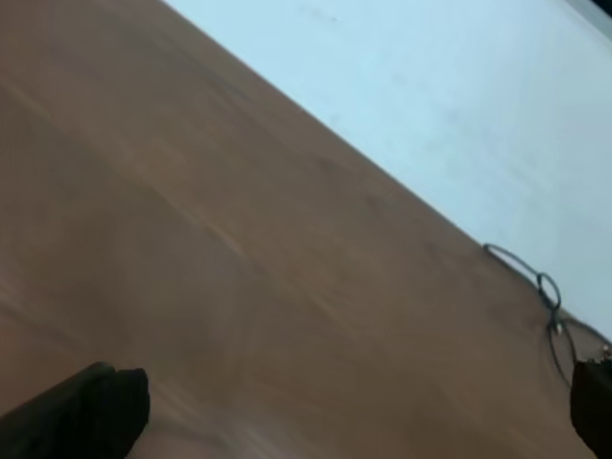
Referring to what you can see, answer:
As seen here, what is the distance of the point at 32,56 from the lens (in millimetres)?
585

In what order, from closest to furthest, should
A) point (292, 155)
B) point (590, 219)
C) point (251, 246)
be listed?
point (251, 246)
point (292, 155)
point (590, 219)

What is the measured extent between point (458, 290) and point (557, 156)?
25.7cm

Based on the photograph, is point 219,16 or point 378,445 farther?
point 219,16

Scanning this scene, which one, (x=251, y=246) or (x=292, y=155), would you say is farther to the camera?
(x=292, y=155)

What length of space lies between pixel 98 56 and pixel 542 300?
753 mm

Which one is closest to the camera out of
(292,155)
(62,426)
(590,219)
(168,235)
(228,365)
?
(62,426)

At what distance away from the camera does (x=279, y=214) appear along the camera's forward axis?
63.2 cm

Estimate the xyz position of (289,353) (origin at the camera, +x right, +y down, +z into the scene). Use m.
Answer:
(-0.015, 0.118, 0.507)

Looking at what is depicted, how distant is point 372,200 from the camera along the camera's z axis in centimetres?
76.4

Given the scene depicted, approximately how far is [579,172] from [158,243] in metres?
0.615

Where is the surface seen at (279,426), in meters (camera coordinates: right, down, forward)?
(-0.021, 0.167, 0.451)

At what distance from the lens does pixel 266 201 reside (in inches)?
25.00

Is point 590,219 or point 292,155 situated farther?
point 590,219

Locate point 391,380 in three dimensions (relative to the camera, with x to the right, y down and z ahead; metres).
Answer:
(0.091, 0.160, 0.551)

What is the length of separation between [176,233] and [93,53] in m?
0.278

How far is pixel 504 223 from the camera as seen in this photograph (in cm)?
83.3

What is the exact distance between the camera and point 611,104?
2.247 ft

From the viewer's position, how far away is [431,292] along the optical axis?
0.690 metres

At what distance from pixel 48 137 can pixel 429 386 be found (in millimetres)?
472

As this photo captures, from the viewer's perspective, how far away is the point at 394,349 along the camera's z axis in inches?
23.00

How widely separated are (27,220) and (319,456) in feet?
1.038

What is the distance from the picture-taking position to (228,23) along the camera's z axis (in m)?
0.801
